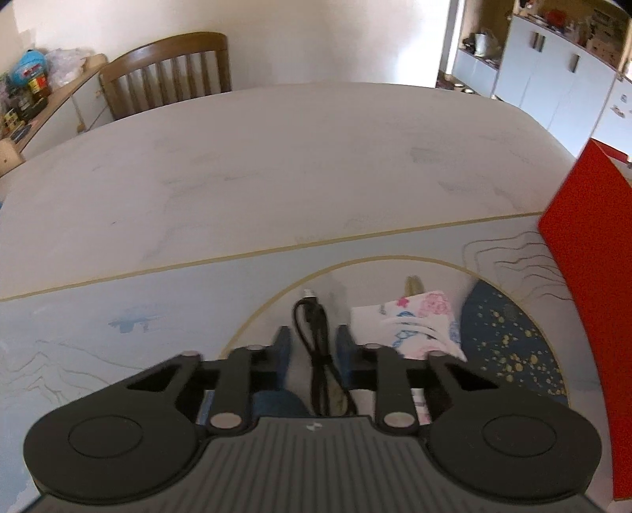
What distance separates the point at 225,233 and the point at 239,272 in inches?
1.55

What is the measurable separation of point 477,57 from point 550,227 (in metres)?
2.75

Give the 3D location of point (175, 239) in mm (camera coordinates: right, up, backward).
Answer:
(-108, 18, -214)

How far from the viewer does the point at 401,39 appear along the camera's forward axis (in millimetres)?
855

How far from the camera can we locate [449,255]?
20.6cm

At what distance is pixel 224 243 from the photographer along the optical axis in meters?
0.21

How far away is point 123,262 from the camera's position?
20.2 cm

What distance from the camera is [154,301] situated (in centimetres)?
18.3

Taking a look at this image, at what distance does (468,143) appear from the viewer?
300mm

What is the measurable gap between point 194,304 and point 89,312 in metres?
0.09

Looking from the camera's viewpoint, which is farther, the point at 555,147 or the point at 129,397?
the point at 555,147

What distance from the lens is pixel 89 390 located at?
0.470ft

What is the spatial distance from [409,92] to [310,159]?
0.24 m

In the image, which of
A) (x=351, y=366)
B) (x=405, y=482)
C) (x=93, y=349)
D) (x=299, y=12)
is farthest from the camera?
(x=299, y=12)

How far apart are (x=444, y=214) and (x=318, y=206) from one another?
0.350 ft

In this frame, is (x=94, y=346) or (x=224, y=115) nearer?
(x=94, y=346)

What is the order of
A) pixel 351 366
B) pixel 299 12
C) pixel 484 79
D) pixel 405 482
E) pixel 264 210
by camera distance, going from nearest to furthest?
1. pixel 405 482
2. pixel 351 366
3. pixel 264 210
4. pixel 299 12
5. pixel 484 79

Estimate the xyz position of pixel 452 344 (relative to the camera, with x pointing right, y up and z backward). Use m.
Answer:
(0.087, -0.051, -0.164)

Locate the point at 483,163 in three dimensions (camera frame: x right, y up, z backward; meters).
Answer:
(0.190, 0.110, -0.278)

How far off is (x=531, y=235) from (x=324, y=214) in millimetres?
195

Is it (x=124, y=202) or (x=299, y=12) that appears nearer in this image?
(x=124, y=202)

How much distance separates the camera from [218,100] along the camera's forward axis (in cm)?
35.4

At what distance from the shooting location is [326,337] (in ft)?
0.55
